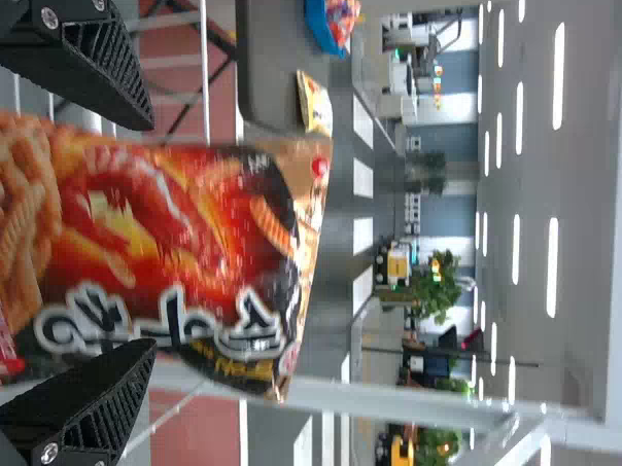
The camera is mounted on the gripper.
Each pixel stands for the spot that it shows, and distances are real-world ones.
The spot at (x=220, y=316) lies at a distance from the spot at (x=43, y=133) of about thirteen centimetres.
Of the two, the spot at (x=230, y=326) and the spot at (x=482, y=464), the farther is the spot at (x=230, y=326).
For the spot at (x=116, y=35) versus the spot at (x=12, y=158), the deeper object is the spot at (x=12, y=158).
The spot at (x=43, y=133) has a depth from the camera of twenty-one centimetres.
The Euclidean distance from the spot at (x=482, y=464) to the spot at (x=9, y=201) measures twenty-six centimetres.
From the lens, the spot at (x=9, y=201) is about twenty centimetres away.
